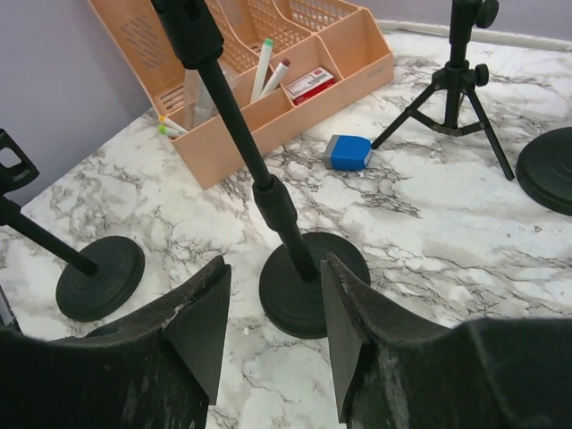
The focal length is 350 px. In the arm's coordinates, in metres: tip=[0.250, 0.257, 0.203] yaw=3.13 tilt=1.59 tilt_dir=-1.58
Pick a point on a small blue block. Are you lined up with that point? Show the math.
Small blue block: at (349, 152)
Spot straight below the gripper: (342, 386)
Error right in the picture ≈ 0.039 m
Error up in the picture ≈ 0.250 m
Picture right, in the arm's axes = (cos(yaw), sin(yaw)) = (cos(3.13), sin(3.13)) = (-1.000, 0.012)
Picture up, in the arm's axes = (-sin(yaw), cos(yaw)) = (-0.012, -1.000)
Move = error right × picture right + error up × picture up = 0.039 × (-1.000, 0.012) + 0.250 × (-0.012, -1.000) = (-0.042, -0.250) m
New position = tip + move = (0.250, 0.257) + (-0.042, -0.250) = (0.208, 0.007) m
Distance to move = √((-0.042)² + (-0.250)²) = 0.254 m
Lined up (within 0.02 m)? 0.254 ≥ 0.02, so no
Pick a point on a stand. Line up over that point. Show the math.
Stand: at (290, 283)
Spot straight below the gripper: (342, 386)
Error right in the picture ≈ -0.037 m
Error up in the picture ≈ 0.091 m
Picture right, in the arm's axes = (cos(yaw), sin(yaw)) = (cos(3.13), sin(3.13)) = (-1.000, 0.012)
Picture up, in the arm's axes = (-sin(yaw), cos(yaw)) = (-0.012, -1.000)
Move = error right × picture right + error up × picture up = -0.037 × (-1.000, 0.012) + 0.091 × (-0.012, -1.000) = (0.036, -0.091) m
New position = tip + move = (0.250, 0.257) + (0.036, -0.091) = (0.286, 0.166) m
Distance to move = √(0.036² + (-0.091)²) = 0.098 m
Lined up to begin with (within 0.02 m)? 0.098 ≥ 0.02, so no
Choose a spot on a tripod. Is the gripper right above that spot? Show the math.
Tripod: at (458, 79)
Spot straight below the gripper: (342, 386)
Error right in the picture ≈ 0.158 m
Error up in the picture ≈ 0.249 m
Picture right, in the arm's axes = (cos(yaw), sin(yaw)) = (cos(3.13), sin(3.13)) = (-1.000, 0.012)
Picture up, in the arm's axes = (-sin(yaw), cos(yaw)) = (-0.012, -1.000)
Move = error right × picture right + error up × picture up = 0.158 × (-1.000, 0.012) + 0.249 × (-0.012, -1.000) = (-0.161, -0.247) m
New position = tip + move = (0.250, 0.257) + (-0.161, -0.247) = (0.089, 0.010) m
Distance to move = √((-0.161)² + (-0.247)²) = 0.295 m
Lined up (within 0.02 m)? 0.295 ≥ 0.02, so no
